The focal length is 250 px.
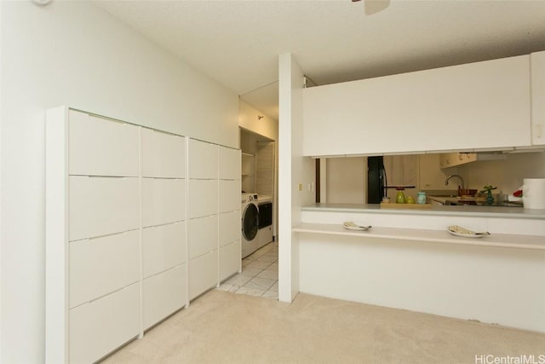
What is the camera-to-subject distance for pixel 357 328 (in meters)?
2.11

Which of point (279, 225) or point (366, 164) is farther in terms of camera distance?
point (366, 164)

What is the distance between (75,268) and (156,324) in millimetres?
944

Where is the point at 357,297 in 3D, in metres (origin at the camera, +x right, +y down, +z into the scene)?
(0.88, 1.19, 2.60)

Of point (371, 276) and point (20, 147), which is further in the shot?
point (371, 276)

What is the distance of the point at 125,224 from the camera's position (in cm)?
185

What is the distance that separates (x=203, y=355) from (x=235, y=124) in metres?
2.86

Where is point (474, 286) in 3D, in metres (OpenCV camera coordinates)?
(1.79, 0.92, 2.21)

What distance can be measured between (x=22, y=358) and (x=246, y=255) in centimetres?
291

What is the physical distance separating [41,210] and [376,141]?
2.80 meters

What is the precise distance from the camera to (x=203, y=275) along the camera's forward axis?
271cm

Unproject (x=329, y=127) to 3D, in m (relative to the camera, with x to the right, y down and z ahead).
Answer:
(0.63, -0.61, 2.79)

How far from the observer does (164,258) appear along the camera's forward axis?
7.26 feet

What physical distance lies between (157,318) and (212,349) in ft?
2.01

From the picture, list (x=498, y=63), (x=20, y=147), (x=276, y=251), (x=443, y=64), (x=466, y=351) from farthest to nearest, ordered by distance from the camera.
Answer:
1. (x=276, y=251)
2. (x=443, y=64)
3. (x=498, y=63)
4. (x=466, y=351)
5. (x=20, y=147)

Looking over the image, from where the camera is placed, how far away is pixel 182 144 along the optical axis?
8.00 ft

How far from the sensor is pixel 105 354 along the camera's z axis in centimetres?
170

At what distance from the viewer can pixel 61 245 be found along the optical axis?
1.48 metres

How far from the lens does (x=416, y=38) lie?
2.30 metres

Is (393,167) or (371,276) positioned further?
(393,167)

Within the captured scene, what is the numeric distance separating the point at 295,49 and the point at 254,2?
0.75 metres

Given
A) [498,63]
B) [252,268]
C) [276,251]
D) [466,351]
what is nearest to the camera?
[466,351]

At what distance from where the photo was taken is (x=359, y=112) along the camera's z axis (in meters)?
2.67
